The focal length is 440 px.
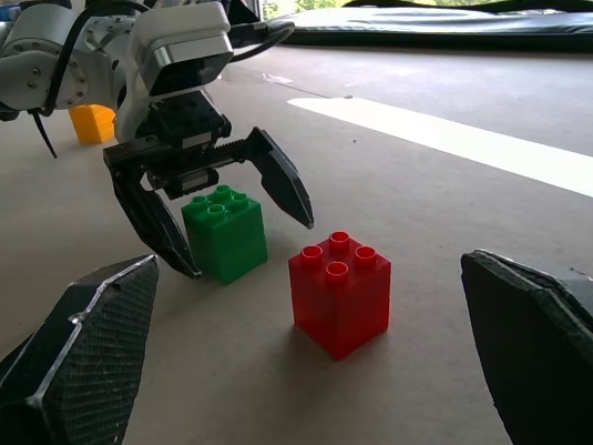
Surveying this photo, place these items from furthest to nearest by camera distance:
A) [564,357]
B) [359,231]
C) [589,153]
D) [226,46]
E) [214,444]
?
[589,153] → [359,231] → [226,46] → [214,444] → [564,357]

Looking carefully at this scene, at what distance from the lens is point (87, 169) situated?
37.6cm

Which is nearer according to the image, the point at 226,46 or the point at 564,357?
the point at 564,357

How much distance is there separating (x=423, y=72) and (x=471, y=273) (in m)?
0.500

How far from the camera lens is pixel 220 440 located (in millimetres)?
157

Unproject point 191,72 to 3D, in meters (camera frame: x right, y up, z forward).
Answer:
(-0.055, 0.078, 0.224)

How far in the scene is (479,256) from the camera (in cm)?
9.6

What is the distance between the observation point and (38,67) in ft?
0.911

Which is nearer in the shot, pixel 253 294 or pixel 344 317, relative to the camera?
pixel 344 317

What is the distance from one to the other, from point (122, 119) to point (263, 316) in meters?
0.138

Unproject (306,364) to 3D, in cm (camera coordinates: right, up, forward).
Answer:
(0.4, -5.9, 18.3)

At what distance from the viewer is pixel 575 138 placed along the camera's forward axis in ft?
1.125

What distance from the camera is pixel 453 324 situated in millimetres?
194

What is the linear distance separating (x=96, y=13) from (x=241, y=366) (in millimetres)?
245

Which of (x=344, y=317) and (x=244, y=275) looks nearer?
(x=344, y=317)

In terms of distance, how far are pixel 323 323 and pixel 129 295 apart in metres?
0.112

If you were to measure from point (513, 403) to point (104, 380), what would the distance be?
0.071 metres

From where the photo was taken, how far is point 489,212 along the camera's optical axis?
26.5 centimetres

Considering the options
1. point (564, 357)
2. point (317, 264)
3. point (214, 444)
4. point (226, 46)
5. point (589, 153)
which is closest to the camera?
point (564, 357)

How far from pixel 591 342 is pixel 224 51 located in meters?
0.200

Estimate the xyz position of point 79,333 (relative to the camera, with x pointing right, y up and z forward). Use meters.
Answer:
(-0.033, -0.017, 0.064)

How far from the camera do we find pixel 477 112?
40.8 centimetres

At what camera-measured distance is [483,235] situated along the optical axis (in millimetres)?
245
